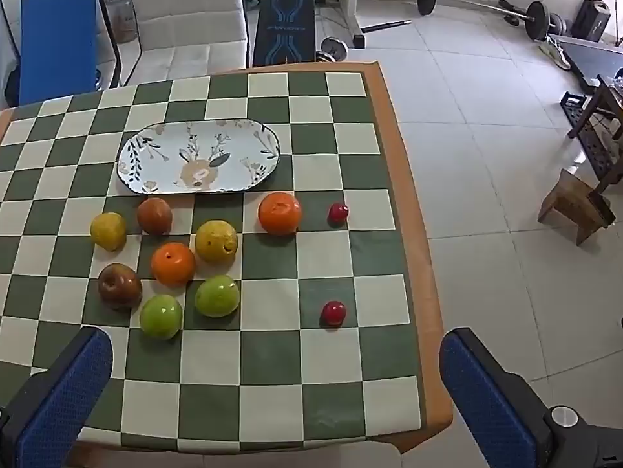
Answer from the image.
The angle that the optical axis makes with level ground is 61 deg.
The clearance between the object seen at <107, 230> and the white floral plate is 3 inches.
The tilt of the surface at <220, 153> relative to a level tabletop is 3 deg.
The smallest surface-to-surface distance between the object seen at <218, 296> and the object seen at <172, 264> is 1 inch.
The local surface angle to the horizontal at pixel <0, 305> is 0 deg.
